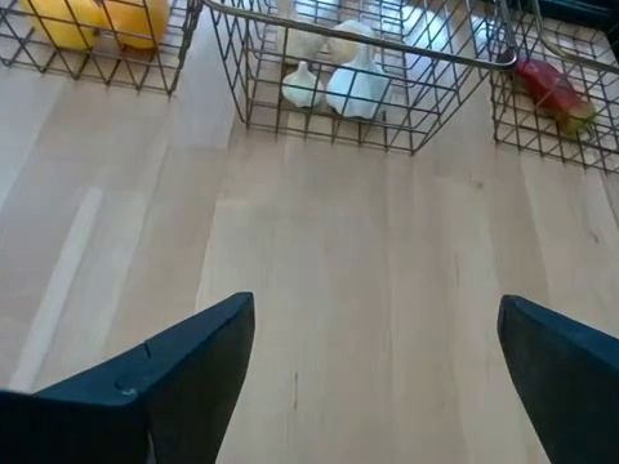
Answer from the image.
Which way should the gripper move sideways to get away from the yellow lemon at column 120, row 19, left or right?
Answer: Right
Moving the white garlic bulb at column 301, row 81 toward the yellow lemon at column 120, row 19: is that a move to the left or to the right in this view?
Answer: Left
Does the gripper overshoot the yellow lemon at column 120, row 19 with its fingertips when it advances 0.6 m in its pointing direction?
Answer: Yep
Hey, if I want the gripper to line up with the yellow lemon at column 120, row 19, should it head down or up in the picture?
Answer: Up
